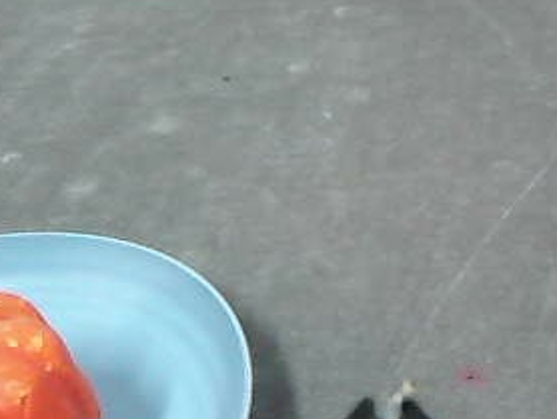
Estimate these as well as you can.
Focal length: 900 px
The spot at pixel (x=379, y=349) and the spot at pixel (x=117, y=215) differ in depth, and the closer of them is the spot at pixel (x=379, y=349).
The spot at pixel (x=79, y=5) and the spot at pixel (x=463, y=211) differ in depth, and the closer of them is the spot at pixel (x=463, y=211).
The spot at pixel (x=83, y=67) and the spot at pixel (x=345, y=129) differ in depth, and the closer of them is the spot at pixel (x=345, y=129).
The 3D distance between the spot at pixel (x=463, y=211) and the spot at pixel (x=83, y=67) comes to 26.9 centimetres.
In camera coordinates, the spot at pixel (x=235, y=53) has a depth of 53.4 centimetres.
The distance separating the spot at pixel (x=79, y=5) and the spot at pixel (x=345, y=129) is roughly 26.8 centimetres.
